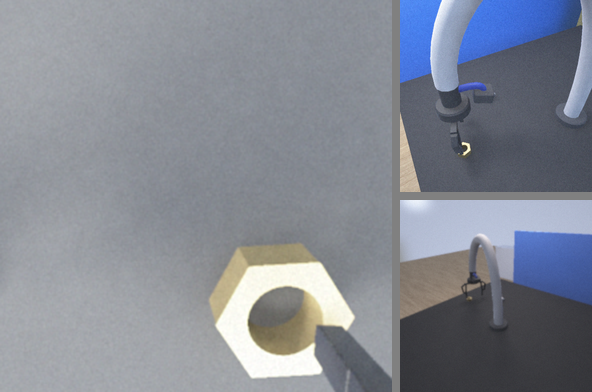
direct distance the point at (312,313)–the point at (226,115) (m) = 0.06
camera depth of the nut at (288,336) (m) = 0.15
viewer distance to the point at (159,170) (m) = 0.14
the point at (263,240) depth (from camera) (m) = 0.15
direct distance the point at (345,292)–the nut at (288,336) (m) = 0.02
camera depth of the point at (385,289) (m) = 0.16
